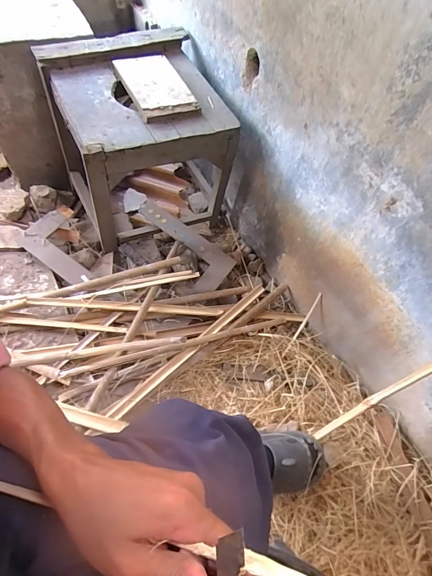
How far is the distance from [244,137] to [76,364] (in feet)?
2.669

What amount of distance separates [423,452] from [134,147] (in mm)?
1035

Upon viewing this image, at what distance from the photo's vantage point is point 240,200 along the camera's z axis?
118.3 cm

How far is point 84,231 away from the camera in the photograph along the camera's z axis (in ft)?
3.831

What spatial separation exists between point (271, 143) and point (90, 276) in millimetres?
668

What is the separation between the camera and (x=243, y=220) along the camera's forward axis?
1.191 m

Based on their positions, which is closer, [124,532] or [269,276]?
[124,532]

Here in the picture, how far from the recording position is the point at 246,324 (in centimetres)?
104.7

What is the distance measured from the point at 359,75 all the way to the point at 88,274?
87.9 centimetres

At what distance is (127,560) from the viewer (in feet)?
0.697

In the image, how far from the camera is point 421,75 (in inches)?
21.37

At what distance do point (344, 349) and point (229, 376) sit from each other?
1.116 ft

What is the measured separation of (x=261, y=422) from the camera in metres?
0.902

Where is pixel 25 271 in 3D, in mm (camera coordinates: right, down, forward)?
(-590, -52, 1054)

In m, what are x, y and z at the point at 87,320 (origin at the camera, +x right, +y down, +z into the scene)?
(-0.373, 0.094, 0.990)

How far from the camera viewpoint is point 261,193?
1052 mm

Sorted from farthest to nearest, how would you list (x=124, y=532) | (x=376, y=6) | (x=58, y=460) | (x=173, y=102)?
(x=173, y=102), (x=376, y=6), (x=58, y=460), (x=124, y=532)

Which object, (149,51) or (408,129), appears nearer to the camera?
(408,129)

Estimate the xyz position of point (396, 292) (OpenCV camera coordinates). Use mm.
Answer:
(395, 10, 746)

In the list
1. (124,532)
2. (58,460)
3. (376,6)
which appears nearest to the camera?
(124,532)

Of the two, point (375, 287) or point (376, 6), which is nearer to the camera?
point (376, 6)

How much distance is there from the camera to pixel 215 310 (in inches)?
40.82

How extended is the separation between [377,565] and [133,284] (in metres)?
0.879
